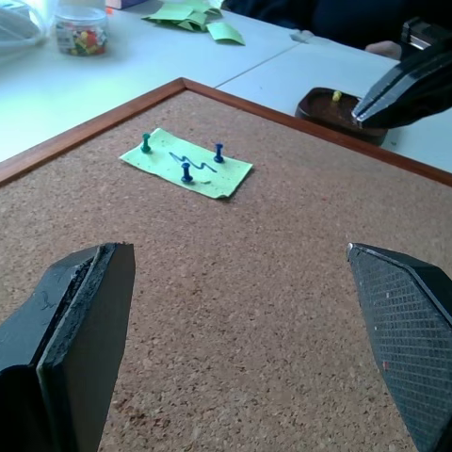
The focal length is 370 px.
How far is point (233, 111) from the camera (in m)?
0.34
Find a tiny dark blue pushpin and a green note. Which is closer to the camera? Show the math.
Tiny dark blue pushpin: at (186, 178), depth ≈ 25.1 cm
Green note: at (222, 32), depth ≈ 54.3 cm
Depths: 25.1 < 54.3
Closer to the camera: tiny dark blue pushpin
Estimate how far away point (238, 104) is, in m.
0.35
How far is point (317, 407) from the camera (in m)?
0.15
